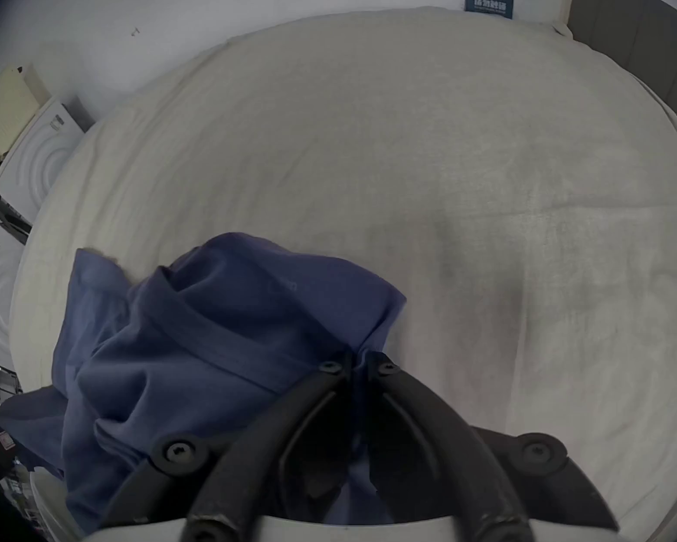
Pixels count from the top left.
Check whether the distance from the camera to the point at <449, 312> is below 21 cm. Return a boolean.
true
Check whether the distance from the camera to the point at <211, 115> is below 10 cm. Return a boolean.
false
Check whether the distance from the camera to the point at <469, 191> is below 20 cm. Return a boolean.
true
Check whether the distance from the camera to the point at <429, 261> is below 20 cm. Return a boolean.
true
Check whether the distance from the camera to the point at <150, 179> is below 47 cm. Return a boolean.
true
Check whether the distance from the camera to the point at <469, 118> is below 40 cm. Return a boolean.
true
